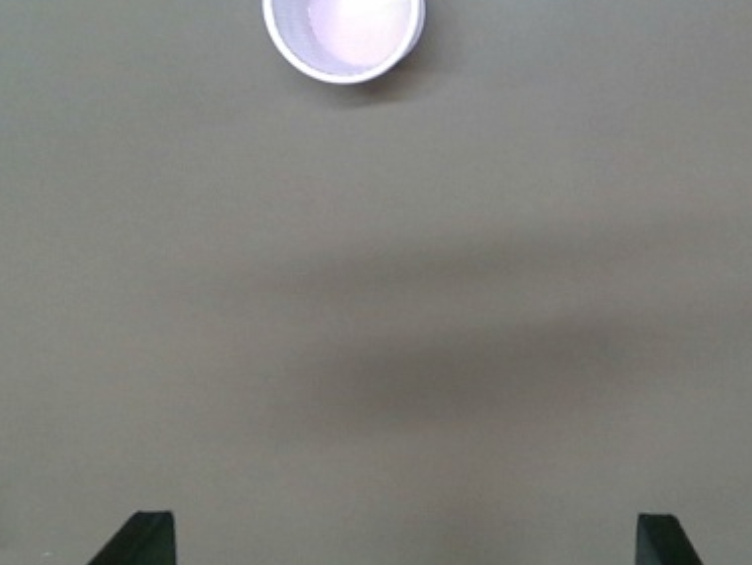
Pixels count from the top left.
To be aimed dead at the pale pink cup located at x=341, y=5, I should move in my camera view up.
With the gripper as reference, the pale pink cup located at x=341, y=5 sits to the left.
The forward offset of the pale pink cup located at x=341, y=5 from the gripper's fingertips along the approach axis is 387 millimetres.
